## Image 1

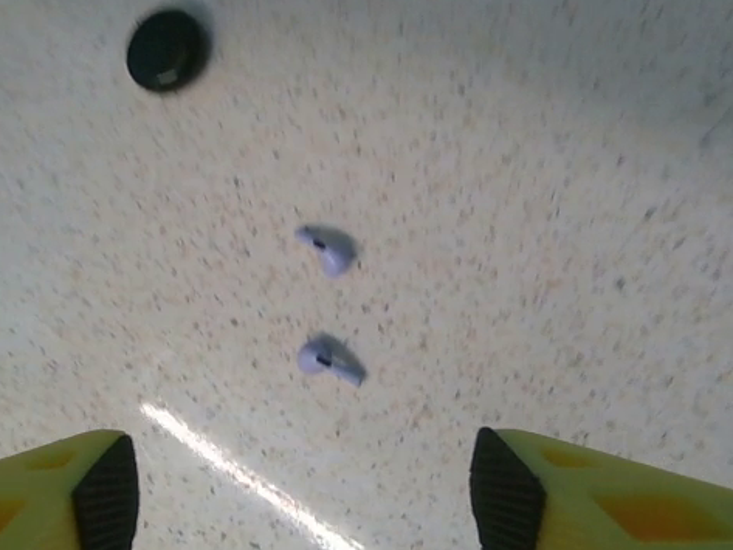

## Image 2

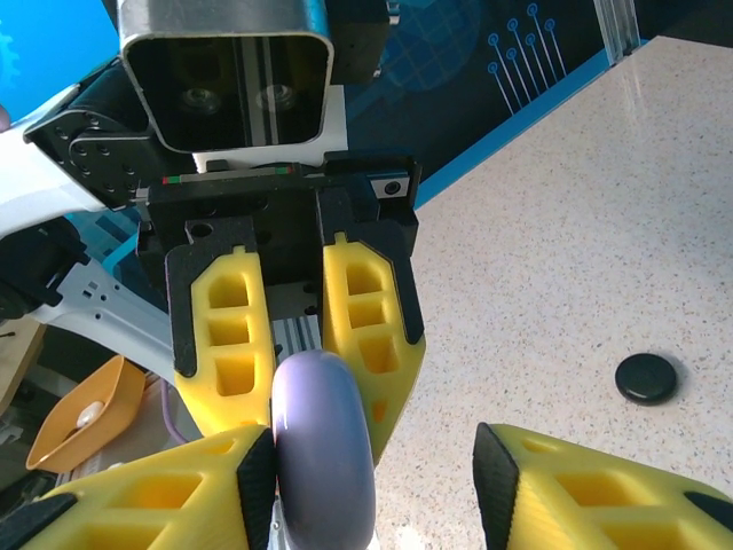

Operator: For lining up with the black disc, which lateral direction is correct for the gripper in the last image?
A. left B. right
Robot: B.
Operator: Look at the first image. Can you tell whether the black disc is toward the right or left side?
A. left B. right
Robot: A.
